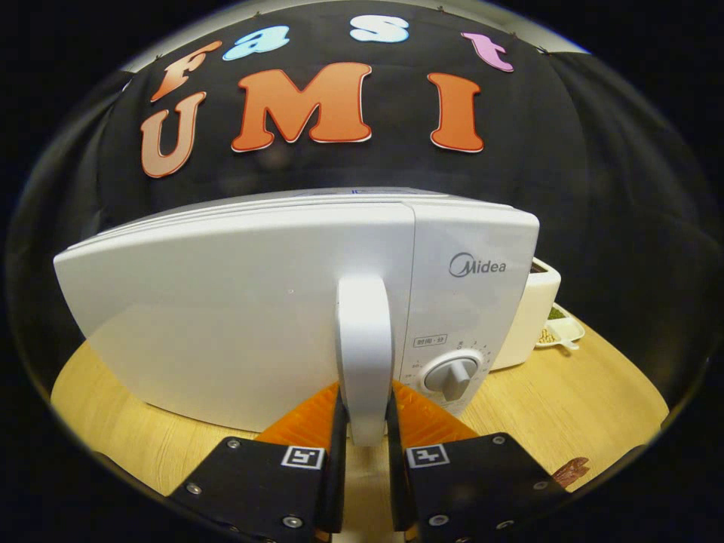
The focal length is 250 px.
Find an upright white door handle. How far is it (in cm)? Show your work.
Pixel: (364, 354)
Endpoints: (337, 360), (392, 360)
Span in pixels = 392 - 337 = 55 px
True span ≈ 2.1 cm
Depth = focal length * true span / span in pixels = 250 * 2.1 / 55 = 9.5 cm
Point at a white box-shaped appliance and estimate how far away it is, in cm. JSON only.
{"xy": [531, 317], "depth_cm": 23.9}
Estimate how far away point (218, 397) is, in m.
0.15
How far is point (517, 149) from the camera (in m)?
0.49
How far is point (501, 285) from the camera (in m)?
0.12
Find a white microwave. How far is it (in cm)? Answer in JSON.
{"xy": [235, 302], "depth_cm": 11.1}
